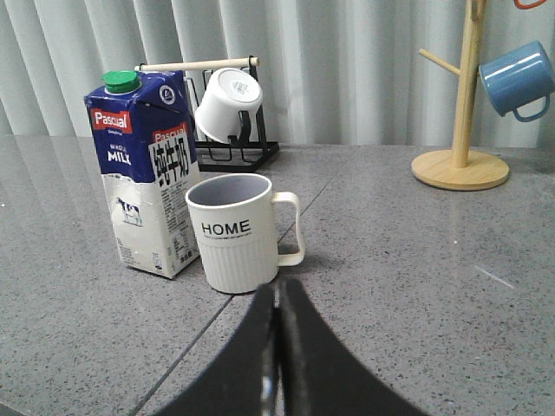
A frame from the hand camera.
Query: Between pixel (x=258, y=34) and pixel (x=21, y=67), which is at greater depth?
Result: pixel (x=21, y=67)
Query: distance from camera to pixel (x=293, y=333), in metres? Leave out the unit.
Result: 0.086
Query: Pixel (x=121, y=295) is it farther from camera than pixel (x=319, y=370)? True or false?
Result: True
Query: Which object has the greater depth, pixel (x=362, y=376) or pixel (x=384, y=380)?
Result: pixel (x=384, y=380)
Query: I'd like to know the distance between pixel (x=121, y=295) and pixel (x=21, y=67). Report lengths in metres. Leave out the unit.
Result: 0.929
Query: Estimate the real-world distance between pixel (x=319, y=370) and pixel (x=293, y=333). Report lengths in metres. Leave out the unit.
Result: 0.015
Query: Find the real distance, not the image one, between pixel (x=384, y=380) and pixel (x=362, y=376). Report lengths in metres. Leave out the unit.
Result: 0.262
